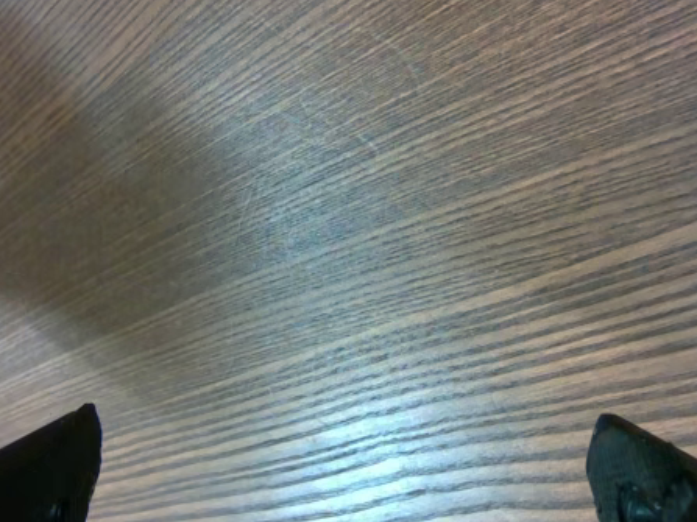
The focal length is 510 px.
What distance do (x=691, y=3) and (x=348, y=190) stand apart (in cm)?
9.7

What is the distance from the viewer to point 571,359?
0.145 m

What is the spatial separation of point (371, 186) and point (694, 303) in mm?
92

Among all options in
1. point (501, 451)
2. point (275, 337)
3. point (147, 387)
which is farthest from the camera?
point (147, 387)

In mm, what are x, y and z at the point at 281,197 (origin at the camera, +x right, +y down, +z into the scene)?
(-22, -21, 168)

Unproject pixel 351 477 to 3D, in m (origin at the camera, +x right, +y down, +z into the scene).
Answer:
(0.001, 0.081, 0.190)

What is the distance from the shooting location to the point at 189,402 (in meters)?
0.214

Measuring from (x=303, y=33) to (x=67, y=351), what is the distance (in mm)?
185

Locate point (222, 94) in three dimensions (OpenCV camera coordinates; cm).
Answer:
(-4.2, -5.5, 16.6)

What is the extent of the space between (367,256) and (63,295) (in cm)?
15.2

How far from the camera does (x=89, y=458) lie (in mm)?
93

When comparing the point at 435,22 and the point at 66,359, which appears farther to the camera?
the point at 66,359

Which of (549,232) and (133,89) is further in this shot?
(133,89)

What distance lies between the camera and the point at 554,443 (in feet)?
0.507

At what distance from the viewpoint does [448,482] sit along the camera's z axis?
0.570ft

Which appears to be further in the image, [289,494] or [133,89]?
[289,494]

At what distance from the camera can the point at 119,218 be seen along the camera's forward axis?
0.657ft

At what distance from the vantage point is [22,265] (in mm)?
234

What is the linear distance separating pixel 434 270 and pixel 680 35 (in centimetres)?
8.4

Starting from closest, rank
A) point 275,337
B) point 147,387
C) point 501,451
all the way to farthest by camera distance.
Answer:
point 501,451, point 275,337, point 147,387

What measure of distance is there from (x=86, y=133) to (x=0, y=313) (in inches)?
4.74

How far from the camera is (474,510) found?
173 mm

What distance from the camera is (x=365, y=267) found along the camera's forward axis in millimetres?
163
